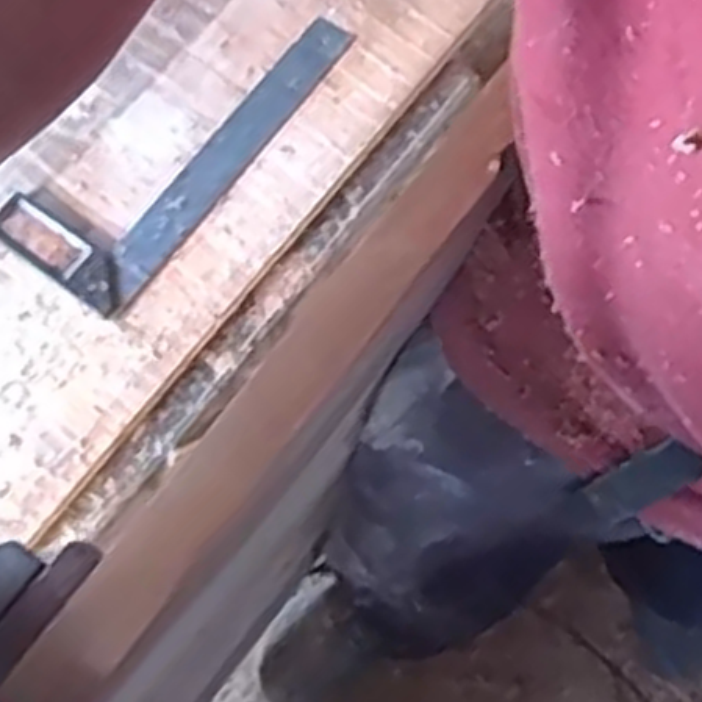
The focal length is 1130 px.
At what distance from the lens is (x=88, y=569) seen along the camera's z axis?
0.437 metres

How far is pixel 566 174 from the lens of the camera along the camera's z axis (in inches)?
13.23

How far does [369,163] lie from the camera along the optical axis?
92.5 cm

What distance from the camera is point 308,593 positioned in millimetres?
1260

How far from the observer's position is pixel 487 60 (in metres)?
0.948

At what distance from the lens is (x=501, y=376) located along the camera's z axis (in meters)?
0.550

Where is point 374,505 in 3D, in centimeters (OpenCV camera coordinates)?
(1.6, 10.2, 74.7)

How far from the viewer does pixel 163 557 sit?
437 millimetres

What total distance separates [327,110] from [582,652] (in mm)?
691

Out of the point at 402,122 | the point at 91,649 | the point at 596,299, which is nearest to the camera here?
the point at 596,299

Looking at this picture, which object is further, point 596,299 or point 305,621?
point 305,621

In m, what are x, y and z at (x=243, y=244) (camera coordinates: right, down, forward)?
(-0.083, -0.082, 0.883)

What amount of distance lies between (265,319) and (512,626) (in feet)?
1.867

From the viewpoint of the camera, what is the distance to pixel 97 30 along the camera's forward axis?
0.322 metres

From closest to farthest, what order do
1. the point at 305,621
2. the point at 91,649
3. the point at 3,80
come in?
1. the point at 3,80
2. the point at 91,649
3. the point at 305,621

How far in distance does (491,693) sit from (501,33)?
0.722m

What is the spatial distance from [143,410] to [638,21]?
633mm

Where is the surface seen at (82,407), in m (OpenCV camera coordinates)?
(-0.198, 0.042, 0.858)

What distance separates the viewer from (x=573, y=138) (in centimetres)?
32.2

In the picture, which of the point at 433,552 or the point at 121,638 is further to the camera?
the point at 433,552

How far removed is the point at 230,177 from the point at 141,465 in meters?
0.234

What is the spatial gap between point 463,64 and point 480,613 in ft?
1.808

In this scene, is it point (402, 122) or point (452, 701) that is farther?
point (452, 701)
